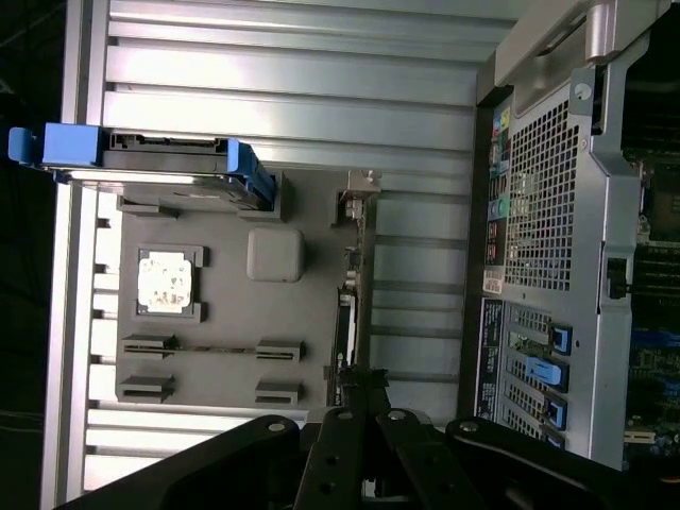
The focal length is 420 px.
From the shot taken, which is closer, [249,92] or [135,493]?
[135,493]

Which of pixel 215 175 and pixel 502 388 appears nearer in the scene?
pixel 215 175

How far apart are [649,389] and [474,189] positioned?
0.747 feet

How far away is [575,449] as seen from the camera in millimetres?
213

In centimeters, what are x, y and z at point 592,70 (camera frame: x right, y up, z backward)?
(13.2, 9.9, -21.5)

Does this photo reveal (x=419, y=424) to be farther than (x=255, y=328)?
No

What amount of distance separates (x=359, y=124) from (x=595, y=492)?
13.15 inches

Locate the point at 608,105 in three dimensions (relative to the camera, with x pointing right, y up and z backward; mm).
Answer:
(141, 81, -216)

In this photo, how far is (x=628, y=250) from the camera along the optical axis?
7.94 inches

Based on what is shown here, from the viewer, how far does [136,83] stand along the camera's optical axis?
366mm

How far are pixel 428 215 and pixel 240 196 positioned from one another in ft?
0.589

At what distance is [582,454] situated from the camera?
207 mm

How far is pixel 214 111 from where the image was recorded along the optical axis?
0.366m

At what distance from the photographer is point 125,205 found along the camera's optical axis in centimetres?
32.2

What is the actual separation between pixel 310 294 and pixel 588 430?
224 mm

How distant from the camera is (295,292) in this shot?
1.191ft

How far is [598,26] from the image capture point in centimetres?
20.9
